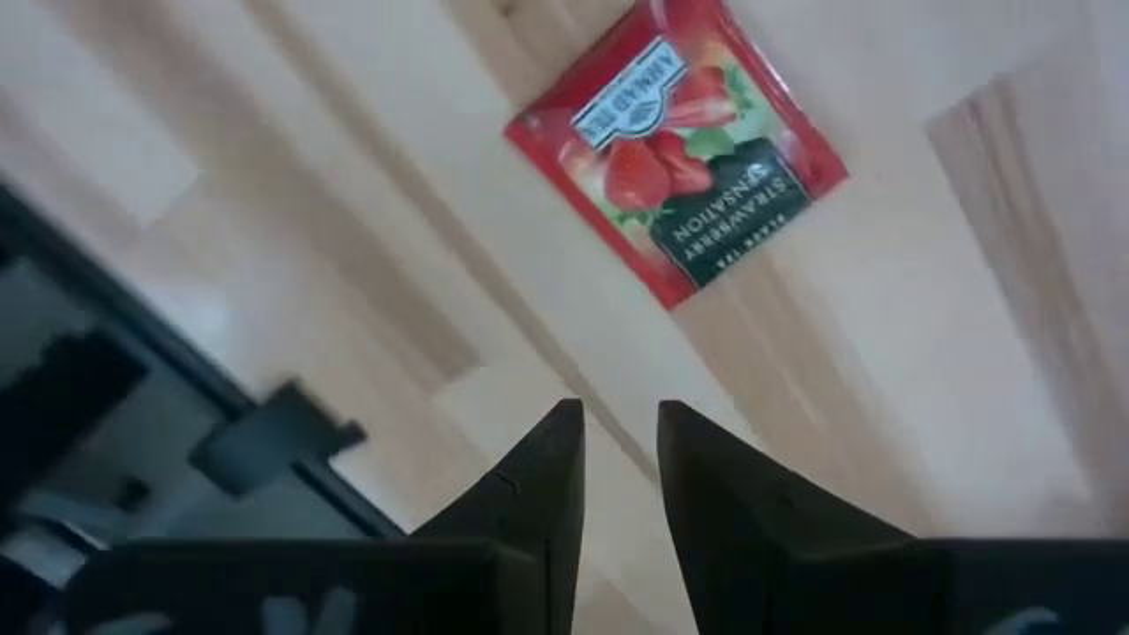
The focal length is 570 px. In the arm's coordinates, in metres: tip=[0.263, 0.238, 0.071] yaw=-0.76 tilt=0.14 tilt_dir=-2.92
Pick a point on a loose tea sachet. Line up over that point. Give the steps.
Loose tea sachet: pixel (676, 154)
Going straight down, the gripper lands at: (620, 264)
Gap right in the picture ≈ 0.014 m
Gap up in the picture ≈ 0.034 m
Picture right, in the arm's axes = (cos(yaw), sin(yaw)) = (cos(-0.76), sin(-0.76)) = (0.725, -0.689)
Picture up, in the arm's axes = (-sin(yaw), cos(yaw)) = (0.689, 0.725)
Move = gap right × picture right + gap up × picture up = 0.014 × (0.725, -0.689) + 0.034 × (0.689, 0.725) = (0.034, 0.015) m
Goal = tip + move = (0.263, 0.238) + (0.034, 0.015) = (0.297, 0.253) m
Distance to move = √(0.034² + 0.015²) = 0.037 m
Lined up to begin with (within 0.02 m)? 0.037 ≥ 0.02, so no
